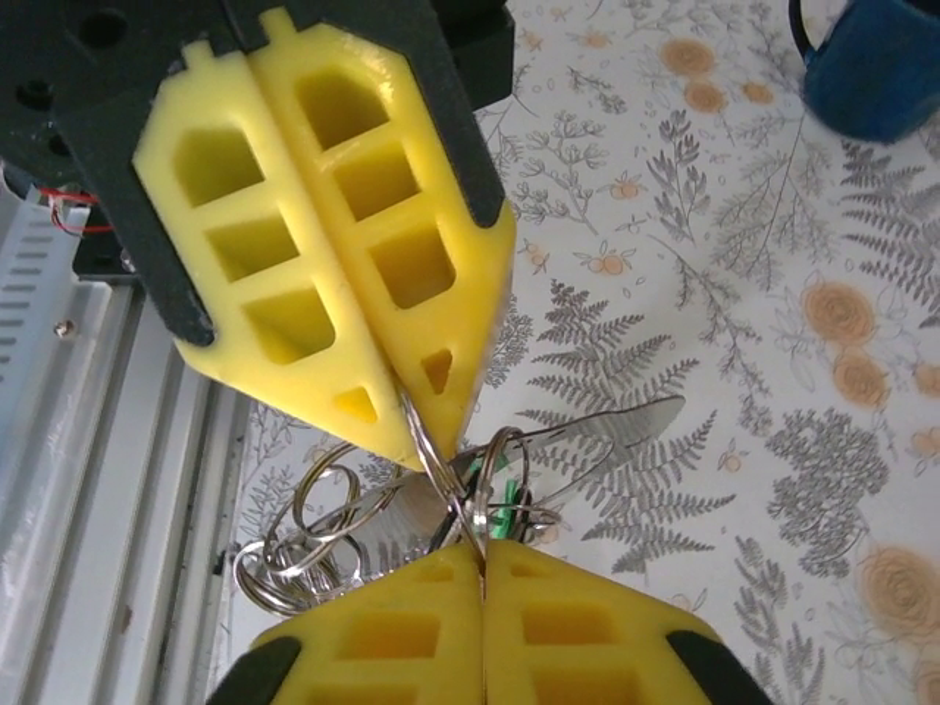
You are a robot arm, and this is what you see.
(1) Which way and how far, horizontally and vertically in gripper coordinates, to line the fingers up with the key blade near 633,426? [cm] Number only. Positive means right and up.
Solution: [+8.1, -8.5]
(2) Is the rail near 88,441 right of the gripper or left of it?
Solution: left
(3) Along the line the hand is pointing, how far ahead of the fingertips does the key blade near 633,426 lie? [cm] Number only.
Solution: 17.7
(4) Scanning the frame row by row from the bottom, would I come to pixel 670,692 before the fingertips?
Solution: yes
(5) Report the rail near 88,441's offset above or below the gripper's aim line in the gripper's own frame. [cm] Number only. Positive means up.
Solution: -8.6
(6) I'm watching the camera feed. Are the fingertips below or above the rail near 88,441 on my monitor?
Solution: below
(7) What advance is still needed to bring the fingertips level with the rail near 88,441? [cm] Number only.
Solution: 16.6
